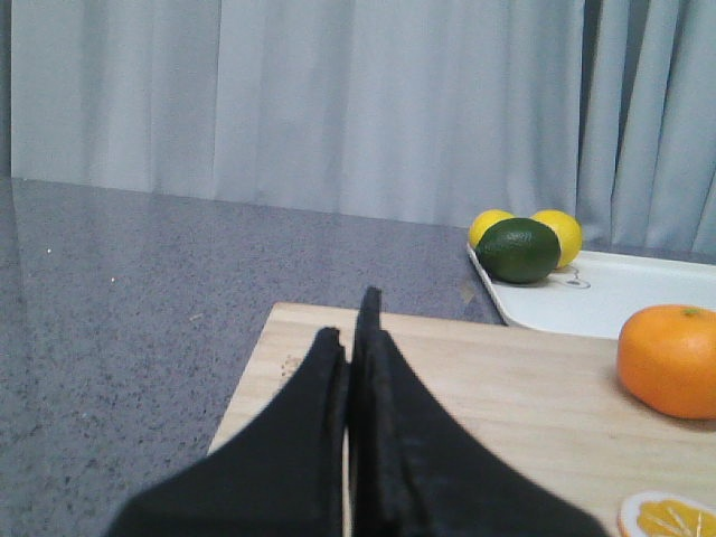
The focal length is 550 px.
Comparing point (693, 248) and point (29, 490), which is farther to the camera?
point (693, 248)

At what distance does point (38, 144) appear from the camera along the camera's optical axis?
76.4cm

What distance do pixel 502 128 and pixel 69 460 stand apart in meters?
0.658

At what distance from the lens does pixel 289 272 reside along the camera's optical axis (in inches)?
21.12

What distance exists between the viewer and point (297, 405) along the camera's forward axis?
0.280 feet

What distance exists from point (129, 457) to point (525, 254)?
0.395m

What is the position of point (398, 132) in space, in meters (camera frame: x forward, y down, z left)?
(0.762, -0.154, -0.055)

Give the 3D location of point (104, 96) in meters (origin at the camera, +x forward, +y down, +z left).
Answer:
(0.748, -0.199, 0.344)

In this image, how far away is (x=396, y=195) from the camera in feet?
2.591

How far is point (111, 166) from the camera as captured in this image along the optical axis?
30.53 inches

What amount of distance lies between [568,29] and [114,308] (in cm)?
62.8

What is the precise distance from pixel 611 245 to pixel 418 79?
1.202 feet

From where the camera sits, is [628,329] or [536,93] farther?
[536,93]

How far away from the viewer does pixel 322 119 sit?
75.7 centimetres

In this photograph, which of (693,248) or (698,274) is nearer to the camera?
(698,274)

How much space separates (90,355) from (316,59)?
511 mm

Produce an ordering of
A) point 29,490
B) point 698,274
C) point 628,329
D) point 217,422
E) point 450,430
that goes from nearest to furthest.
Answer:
point 450,430 → point 29,490 → point 217,422 → point 628,329 → point 698,274

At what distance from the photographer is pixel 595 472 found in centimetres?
26.2

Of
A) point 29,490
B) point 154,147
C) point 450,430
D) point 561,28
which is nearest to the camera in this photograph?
point 450,430

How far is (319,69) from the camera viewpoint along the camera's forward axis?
0.737 metres

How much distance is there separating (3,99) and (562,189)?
77.1 cm

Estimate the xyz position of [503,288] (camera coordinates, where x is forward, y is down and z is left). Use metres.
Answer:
(0.552, 0.045, -0.146)

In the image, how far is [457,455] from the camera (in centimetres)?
7.2
